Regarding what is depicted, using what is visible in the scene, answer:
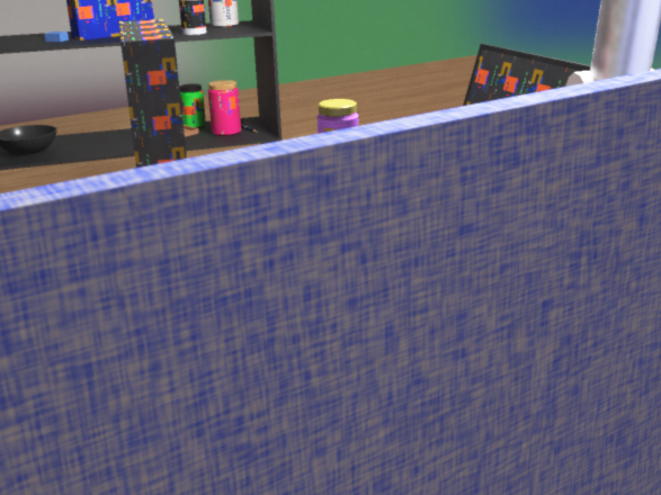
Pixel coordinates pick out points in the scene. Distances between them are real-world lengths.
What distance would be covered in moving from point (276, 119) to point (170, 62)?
1404 mm

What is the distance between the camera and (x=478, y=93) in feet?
4.080

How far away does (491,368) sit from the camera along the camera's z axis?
468mm

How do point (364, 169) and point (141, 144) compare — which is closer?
point (364, 169)

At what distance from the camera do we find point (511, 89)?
3.859ft

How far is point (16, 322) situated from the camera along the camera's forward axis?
31.1 centimetres

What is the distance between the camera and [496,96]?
1206 millimetres

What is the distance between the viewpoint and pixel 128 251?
1.070 feet

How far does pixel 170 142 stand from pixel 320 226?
0.583 m

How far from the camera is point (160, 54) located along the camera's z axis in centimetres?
88.0

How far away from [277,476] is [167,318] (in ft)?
0.362

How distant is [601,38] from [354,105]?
479 mm

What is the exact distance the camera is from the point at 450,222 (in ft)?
1.364

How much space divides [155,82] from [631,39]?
0.493 metres

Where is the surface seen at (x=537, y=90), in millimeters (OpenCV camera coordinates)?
(290, -220, 1128)

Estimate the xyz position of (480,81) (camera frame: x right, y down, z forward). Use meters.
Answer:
(0.230, -0.255, 1.242)

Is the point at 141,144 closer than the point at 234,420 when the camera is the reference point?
No

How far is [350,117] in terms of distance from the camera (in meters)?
1.201

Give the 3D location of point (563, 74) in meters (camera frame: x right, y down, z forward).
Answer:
(0.315, -0.234, 1.087)

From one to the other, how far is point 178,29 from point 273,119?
1.180 ft
